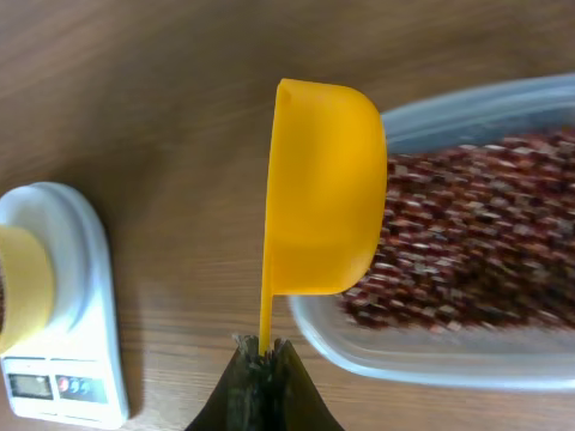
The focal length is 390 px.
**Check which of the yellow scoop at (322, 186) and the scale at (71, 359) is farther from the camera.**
the scale

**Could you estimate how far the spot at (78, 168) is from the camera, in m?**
approx. 0.363 meters

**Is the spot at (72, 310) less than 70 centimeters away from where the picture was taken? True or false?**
true

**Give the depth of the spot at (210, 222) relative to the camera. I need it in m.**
approx. 0.301 meters

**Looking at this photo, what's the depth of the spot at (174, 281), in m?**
approx. 0.314 meters

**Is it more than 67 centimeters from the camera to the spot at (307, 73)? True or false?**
false

